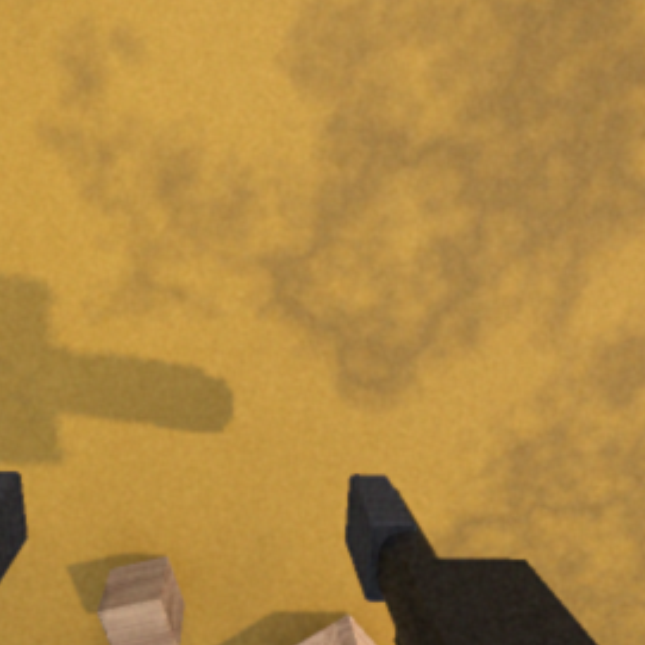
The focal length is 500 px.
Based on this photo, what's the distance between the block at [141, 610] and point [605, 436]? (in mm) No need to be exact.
Somewhere around 153 mm.
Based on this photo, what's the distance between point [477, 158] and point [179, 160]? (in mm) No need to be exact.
Somewhere around 79 mm.
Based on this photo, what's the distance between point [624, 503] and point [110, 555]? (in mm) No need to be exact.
Somewhere around 170 mm.
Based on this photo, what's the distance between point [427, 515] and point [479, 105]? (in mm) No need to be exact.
Somewhere around 123 mm.
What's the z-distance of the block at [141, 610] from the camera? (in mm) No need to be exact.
139 mm or so.
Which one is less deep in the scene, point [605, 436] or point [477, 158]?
Point [477, 158], I think.
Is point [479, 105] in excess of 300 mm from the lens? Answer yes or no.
no
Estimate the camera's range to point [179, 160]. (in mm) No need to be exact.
130 mm, roughly.
